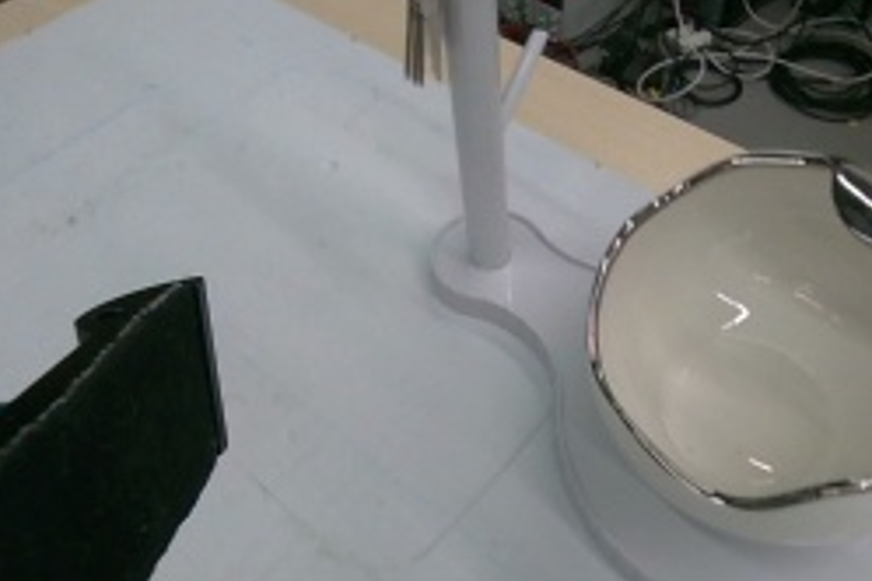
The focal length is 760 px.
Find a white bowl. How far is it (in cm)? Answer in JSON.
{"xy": [779, 292], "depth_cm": 30.4}
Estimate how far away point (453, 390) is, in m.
0.337
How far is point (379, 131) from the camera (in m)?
0.448
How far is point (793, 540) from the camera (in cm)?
23.9
